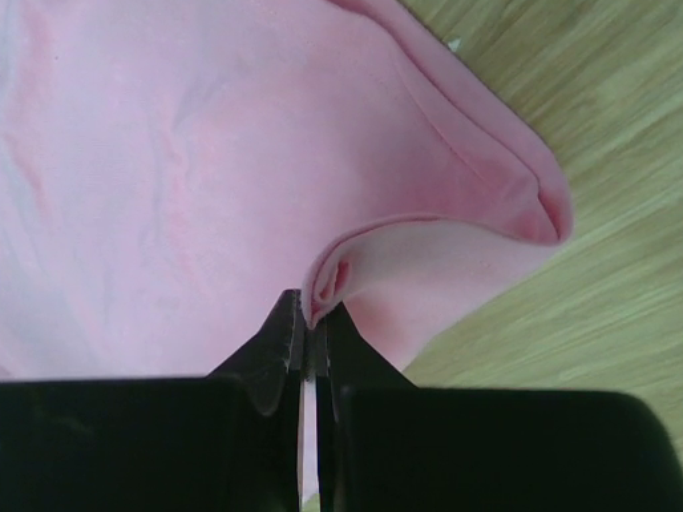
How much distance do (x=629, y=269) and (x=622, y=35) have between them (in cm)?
7.3

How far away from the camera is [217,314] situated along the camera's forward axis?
0.964 ft

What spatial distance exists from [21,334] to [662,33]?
516 mm

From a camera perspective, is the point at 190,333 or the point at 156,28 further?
the point at 190,333

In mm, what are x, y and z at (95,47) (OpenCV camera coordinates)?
(-106, -90, 216)

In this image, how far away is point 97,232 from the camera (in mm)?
303

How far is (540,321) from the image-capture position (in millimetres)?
197

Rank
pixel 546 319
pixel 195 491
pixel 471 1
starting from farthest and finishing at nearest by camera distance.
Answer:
pixel 546 319, pixel 471 1, pixel 195 491

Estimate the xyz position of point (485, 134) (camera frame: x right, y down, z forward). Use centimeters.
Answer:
(4.5, -3.8, 16.2)

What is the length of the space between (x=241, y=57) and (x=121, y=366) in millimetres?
295

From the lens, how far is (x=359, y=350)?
0.316ft

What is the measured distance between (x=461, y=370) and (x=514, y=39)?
0.461 feet

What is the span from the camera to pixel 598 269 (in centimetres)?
17.4

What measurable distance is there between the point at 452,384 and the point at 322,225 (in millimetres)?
94

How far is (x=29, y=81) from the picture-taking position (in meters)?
0.250

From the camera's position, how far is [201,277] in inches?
10.93

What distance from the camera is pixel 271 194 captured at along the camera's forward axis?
22.0 cm

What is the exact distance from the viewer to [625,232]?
16.2 centimetres

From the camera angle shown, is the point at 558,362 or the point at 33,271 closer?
the point at 558,362

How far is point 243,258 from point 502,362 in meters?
0.126

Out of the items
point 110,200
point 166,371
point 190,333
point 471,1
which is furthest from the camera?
point 166,371

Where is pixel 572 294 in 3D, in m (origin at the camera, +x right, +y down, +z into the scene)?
(0.080, 0.013, 0.184)

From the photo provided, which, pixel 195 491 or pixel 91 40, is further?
pixel 91 40
